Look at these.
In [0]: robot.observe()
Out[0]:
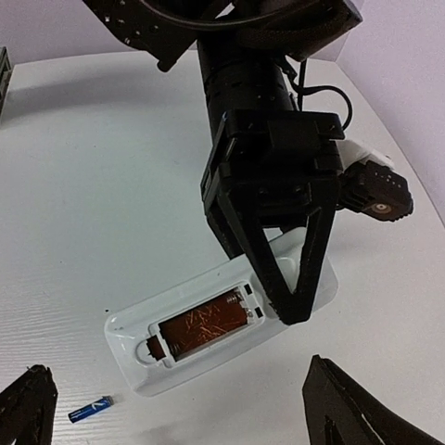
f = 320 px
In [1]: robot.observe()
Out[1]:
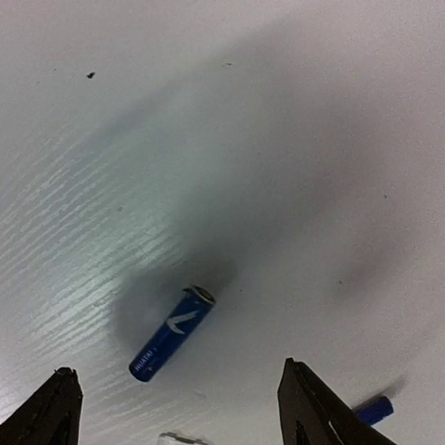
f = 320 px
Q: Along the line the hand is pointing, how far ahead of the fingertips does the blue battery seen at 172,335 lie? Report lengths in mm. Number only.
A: 19
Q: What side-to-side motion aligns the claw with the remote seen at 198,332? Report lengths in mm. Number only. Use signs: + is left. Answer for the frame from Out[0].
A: -9
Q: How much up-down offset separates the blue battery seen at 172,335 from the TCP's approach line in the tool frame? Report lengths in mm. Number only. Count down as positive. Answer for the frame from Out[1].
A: -4
